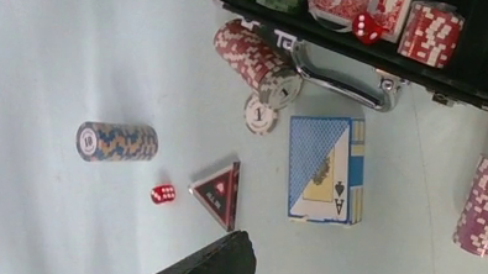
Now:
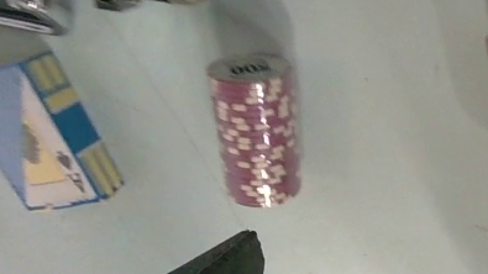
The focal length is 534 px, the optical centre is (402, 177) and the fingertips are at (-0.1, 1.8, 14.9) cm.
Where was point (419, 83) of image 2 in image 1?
out of view
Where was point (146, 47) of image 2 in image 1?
[430, 136]
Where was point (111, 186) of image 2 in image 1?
[355, 219]
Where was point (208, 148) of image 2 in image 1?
[439, 214]
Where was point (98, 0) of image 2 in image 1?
[435, 95]
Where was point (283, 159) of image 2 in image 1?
out of view
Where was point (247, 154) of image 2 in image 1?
[487, 214]
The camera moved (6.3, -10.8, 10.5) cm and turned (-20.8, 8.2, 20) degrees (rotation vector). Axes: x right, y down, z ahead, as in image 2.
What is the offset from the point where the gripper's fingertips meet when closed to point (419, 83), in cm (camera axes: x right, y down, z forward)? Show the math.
Same point in image 1: out of view, so can't triangulate
Estimated depth: about 25.8 cm
Right of the camera = (x - centre x) * depth / focal length = (419 - 402) * 25.8 / 534 = 0.8 cm
Down from the camera = (y - centre y) * depth / focal length = (83 - 177) * 25.8 / 534 = -4.5 cm
Offset = (right, down, depth) - fingertips = (0.8, -4.5, 25.8) - (-0.1, 1.8, 14.9) = (0.9, -6.3, 10.9) cm
Between the fingers? no
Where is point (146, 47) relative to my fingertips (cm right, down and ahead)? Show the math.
Same point in image 1: (430, 136)
Lens distortion: small
With the camera's turn undone = (430, 136) rotated by (20.8, -8.2, -20) degrees = (299, -65)
Parallax in x = 299 - 146 = 153 px
Pixels from centre = 299 - 402 = -103 px
Depth = (focal length * move right - pixels from centre * move ahead) / parallax = (534 * 6.3 - (-103) * 10.5) / 153 = (3364.2 - (-1081.5)) / 153 = 4445.7 / 153 = 29.1 cm
Right of the camera = (x - centre x) * depth / focal length = (146 - 402) * 29.1 / 534 = -14.0 cm
Down from the camera = (y - centre y) * depth / focal length = (47 - 177) * 29.1 / 534 = -7.1 cm
Offset = (right, down, depth) - fingertips = (-14.0, -7.1, 29.1) - (-0.1, 1.8, 14.9) = (-13.9, -8.9, 14.2) cm
Between the fingers? no
